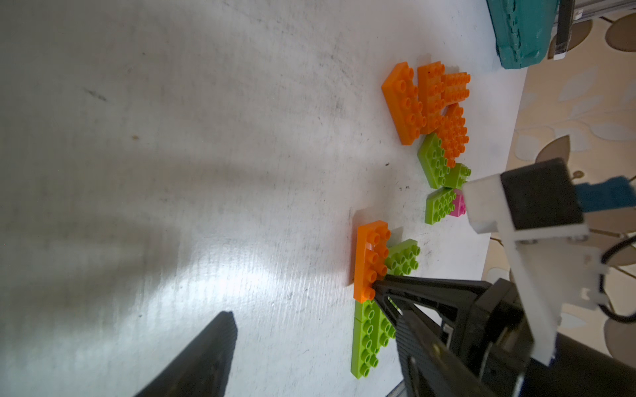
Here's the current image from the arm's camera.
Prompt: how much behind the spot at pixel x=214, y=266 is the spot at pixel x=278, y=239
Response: 1.0 inches

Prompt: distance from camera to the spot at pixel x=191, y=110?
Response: 4.1 inches

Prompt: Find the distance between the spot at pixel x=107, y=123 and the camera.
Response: 3.4 inches

